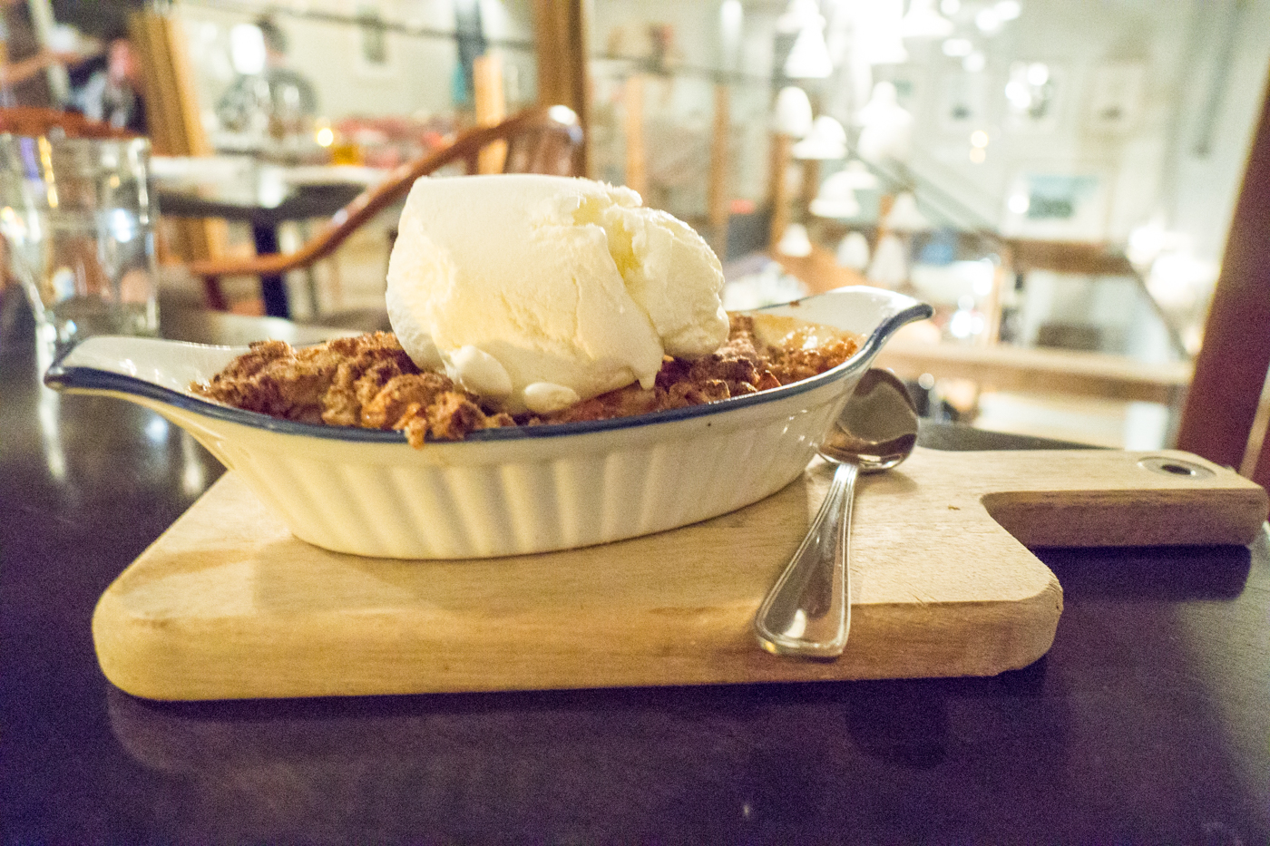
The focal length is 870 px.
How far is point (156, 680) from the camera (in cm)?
17.4
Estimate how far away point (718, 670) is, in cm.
17.9
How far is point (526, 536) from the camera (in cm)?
19.5
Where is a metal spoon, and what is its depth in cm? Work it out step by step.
Position in the image: (828, 535)
Endpoints: (787, 655), (892, 374)
Apparent span = sqrt((892 - 787)^2 + (655 - 374)^2) = 300 px
Real span: about 6.9 cm
Distance = focal length * real span / apparent span = 870 * 6.9 / 300 = 20.0 cm
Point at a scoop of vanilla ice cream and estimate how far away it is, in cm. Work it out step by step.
Position in the image: (549, 288)
Endpoints: (389, 271), (721, 306)
Apparent span = sqrt((721 - 389)^2 + (306 - 271)^2) = 334 px
Real span: about 7.8 cm
Distance = focal length * real span / apparent span = 870 * 7.8 / 334 = 20.3 cm
